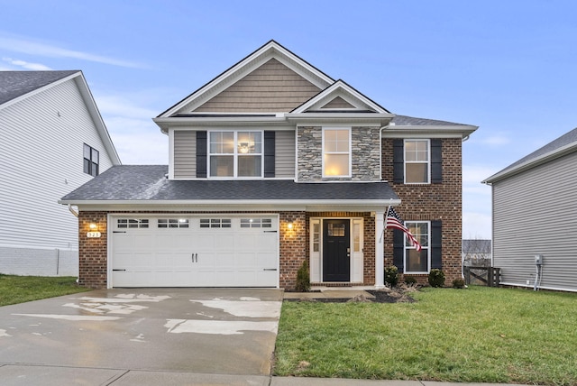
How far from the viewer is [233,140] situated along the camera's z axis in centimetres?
1472

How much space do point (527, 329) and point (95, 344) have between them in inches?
266

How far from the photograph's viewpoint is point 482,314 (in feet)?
29.3

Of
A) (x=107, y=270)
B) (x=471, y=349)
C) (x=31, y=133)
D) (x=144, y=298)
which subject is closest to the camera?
(x=471, y=349)

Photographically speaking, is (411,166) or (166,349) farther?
(411,166)

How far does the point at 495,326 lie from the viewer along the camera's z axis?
298 inches

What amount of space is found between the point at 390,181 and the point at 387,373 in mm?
10405

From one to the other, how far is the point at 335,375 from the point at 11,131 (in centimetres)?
1725

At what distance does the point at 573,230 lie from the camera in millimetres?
14719

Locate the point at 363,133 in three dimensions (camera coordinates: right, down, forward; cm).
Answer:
(236, -185, 1413)

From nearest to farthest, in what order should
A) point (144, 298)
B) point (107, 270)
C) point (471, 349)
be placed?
point (471, 349) → point (144, 298) → point (107, 270)

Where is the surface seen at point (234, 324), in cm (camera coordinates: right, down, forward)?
(-94, 230, 788)

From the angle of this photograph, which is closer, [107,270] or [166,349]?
[166,349]

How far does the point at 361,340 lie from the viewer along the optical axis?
6391mm

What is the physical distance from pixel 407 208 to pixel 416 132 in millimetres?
2561

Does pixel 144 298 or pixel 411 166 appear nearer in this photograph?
pixel 144 298

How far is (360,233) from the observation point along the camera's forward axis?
46.8ft

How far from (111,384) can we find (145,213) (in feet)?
30.1

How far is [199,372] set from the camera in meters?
5.10

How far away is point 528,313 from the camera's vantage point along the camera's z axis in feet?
30.0

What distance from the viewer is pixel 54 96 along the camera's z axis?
20.2m

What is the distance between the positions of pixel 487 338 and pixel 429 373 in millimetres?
2051

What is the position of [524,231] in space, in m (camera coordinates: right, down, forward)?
(9.41, 1.53, 17.97)
